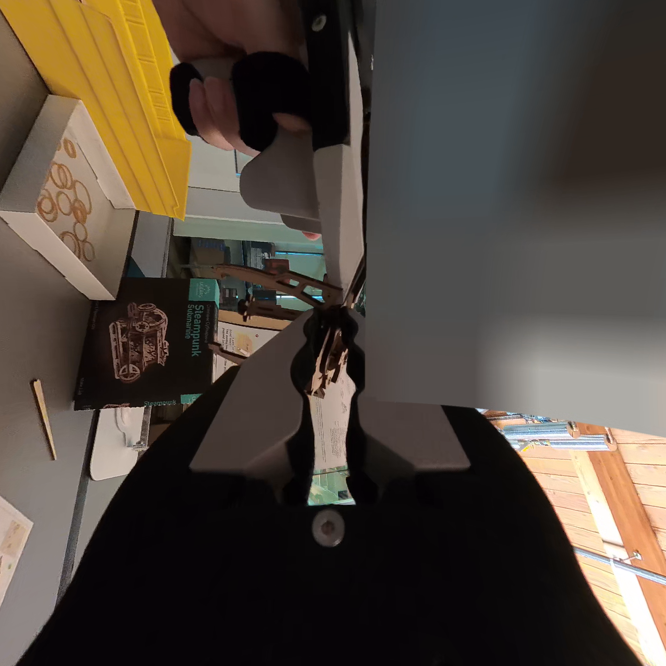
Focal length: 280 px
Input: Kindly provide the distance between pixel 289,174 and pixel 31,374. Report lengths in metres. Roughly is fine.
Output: 0.37 meters
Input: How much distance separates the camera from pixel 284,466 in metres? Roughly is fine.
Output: 0.07 meters
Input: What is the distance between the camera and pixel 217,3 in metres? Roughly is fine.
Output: 0.12 meters
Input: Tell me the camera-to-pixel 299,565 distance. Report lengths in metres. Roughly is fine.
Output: 0.05 meters
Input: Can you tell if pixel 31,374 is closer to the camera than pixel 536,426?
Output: yep
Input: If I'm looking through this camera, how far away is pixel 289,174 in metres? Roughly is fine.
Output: 0.13 meters
